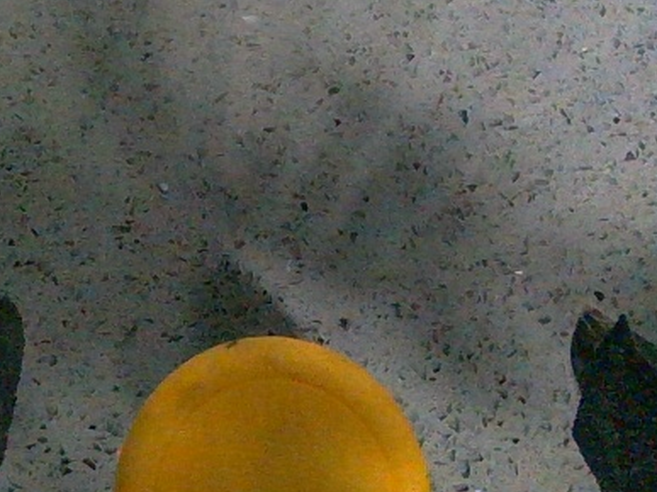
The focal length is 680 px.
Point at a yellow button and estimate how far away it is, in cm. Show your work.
Pixel: (274, 464)
Endpoints: (119, 458), (425, 458)
Size in the image = 425 - 119 = 306 px
Actual size ~ 3.9 cm
Distance = focal length * actual size / size in the image = 680 * 3.9 / 306 = 8.7 cm
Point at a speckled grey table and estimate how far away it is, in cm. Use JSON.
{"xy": [250, 22], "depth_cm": 18.7}
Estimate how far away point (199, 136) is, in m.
0.173
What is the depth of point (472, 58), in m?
0.182
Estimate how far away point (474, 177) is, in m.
0.168
